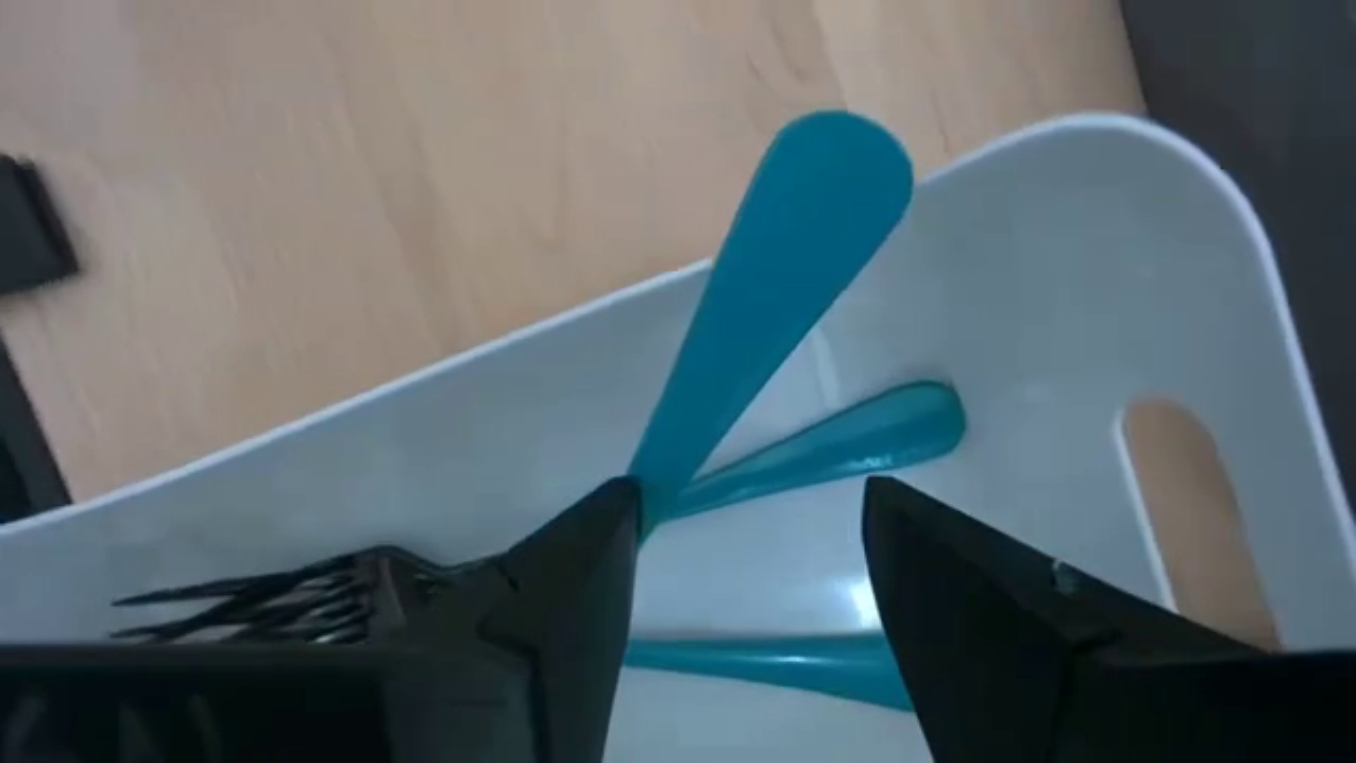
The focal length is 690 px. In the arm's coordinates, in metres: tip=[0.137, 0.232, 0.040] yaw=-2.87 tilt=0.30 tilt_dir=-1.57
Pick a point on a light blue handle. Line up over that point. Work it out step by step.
Light blue handle: at (840, 666)
Going straight down, the gripper lands at: (727, 469)
Gap right in the picture ≈ 0.027 m
Gap up in the picture ≈ -0.047 m
Picture right, in the arm's axes = (cos(yaw), sin(yaw)) = (cos(-2.87), sin(-2.87)) = (-0.963, -0.268)
Picture up, in the arm's axes = (-sin(yaw), cos(yaw)) = (0.268, -0.963)
Move = gap right × picture right + gap up × picture up = 0.027 × (-0.963, -0.268) + (-0.047) × (0.268, -0.963) = (-0.039, 0.038) m
Goal = tip + move = (0.137, 0.232) + (-0.039, 0.038) = (0.098, 0.270) m
Distance to move = √((-0.039)² + 0.038²) = 0.054 m
Lined up already (within 0.02 m)? 0.054 ≥ 0.02, so no
